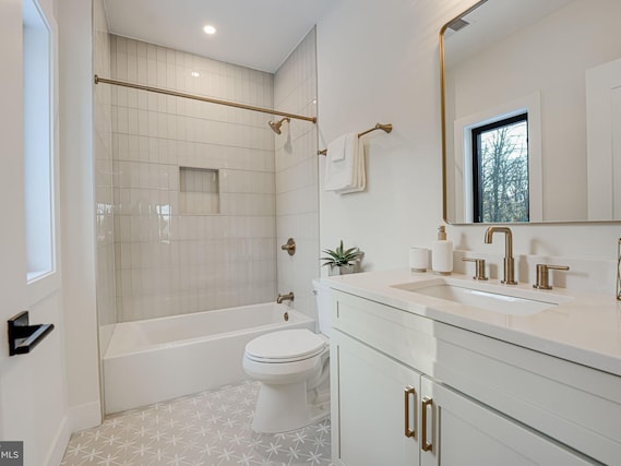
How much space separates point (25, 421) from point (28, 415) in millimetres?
25

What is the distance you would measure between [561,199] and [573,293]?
1.03 feet

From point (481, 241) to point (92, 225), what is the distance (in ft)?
6.50

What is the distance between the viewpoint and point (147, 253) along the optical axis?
99.2 inches

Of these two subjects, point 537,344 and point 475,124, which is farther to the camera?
point 475,124

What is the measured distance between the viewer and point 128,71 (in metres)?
2.46

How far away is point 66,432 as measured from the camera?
146cm

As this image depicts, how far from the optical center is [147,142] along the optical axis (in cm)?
251

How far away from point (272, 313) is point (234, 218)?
1037mm

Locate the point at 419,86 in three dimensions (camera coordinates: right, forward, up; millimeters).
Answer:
(549, 1502, 743)

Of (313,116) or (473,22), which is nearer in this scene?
(473,22)

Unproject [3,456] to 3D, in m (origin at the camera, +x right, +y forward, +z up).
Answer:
(-0.66, 0.59, -0.48)

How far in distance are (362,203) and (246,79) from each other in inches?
79.6

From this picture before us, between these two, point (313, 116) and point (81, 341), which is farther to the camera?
point (313, 116)

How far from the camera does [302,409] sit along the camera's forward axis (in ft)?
5.38

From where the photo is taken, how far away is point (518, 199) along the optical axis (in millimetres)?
1140

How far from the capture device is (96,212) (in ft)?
5.29

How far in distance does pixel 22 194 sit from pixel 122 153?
1966 millimetres

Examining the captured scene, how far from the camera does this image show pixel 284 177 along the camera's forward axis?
9.63 ft

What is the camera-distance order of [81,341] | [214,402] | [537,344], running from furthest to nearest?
[214,402] > [81,341] > [537,344]

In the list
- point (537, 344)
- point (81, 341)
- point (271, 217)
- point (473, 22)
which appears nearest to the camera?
point (537, 344)

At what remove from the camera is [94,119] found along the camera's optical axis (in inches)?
62.5

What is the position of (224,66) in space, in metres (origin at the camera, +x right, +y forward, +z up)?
(-0.86, 2.83, 1.66)
